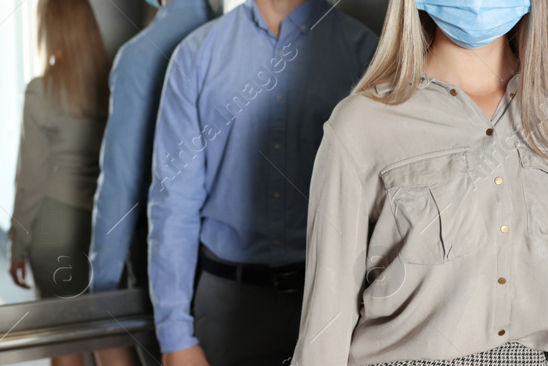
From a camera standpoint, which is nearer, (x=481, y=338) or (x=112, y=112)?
(x=481, y=338)

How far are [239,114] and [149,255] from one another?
0.39 metres

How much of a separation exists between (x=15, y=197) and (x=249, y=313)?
0.61 meters

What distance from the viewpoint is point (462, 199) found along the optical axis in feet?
4.76

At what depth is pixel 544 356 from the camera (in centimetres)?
150

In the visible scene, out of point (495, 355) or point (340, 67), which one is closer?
point (495, 355)

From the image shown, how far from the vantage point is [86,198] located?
83.4 inches

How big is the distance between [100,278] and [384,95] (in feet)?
3.26

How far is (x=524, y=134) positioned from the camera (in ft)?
4.85

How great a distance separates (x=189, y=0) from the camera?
2.18 metres

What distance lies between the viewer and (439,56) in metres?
1.54

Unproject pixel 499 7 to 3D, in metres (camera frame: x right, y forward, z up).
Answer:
(0.36, 1.45, 0.28)

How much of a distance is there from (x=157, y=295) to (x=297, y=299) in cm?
33

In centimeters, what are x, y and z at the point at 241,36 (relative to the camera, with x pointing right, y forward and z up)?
(-8, 212, 35)

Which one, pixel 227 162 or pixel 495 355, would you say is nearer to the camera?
pixel 495 355

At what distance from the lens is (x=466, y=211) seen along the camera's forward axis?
1.45m

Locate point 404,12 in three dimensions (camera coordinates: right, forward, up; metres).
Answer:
(0.21, 1.46, 0.28)

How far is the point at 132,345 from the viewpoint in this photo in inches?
88.1

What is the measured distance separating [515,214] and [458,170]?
0.37ft

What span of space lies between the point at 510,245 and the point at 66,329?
1138 millimetres

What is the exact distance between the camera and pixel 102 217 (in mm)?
2143
